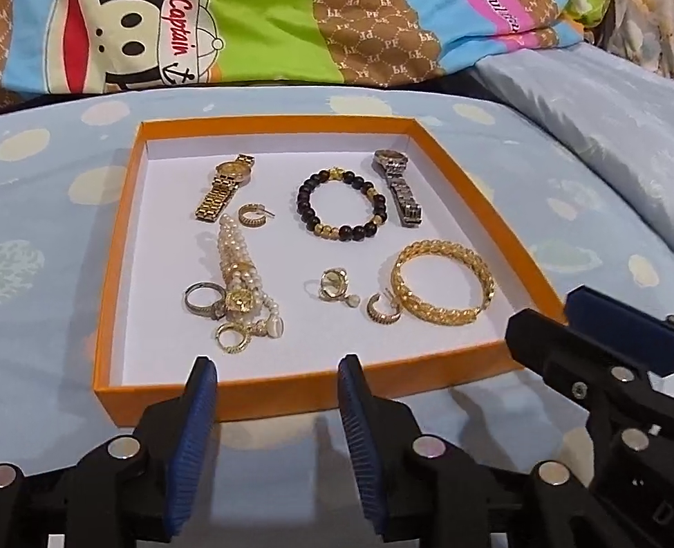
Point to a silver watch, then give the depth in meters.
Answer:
(399, 196), 0.273 meters

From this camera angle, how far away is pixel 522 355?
0.13 meters

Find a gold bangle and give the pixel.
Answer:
[442,283]

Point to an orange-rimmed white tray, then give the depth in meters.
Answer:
(119,249), 0.185 meters

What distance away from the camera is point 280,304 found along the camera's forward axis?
0.672 ft

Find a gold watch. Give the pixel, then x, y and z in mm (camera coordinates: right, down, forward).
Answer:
(225,187), at (-69, -54, 255)

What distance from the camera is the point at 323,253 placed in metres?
0.23

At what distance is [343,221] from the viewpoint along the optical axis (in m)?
0.26

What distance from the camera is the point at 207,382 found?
0.343 ft

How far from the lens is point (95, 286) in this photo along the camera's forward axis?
191 mm

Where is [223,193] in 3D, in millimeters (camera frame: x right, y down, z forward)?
(-70, -50, 254)

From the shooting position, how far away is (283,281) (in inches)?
8.49

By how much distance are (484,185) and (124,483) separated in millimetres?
318

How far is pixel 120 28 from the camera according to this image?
364 mm

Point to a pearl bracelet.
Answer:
(240, 269)

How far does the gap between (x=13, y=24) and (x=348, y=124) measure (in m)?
0.42

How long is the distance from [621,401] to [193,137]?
11.38 inches

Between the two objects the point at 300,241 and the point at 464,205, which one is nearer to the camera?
the point at 300,241

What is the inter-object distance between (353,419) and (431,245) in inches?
6.31

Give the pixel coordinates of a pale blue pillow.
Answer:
(655, 166)

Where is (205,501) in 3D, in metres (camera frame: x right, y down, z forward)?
(-0.045, 0.084, 0.134)

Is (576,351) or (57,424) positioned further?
(57,424)

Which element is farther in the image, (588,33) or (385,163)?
(588,33)
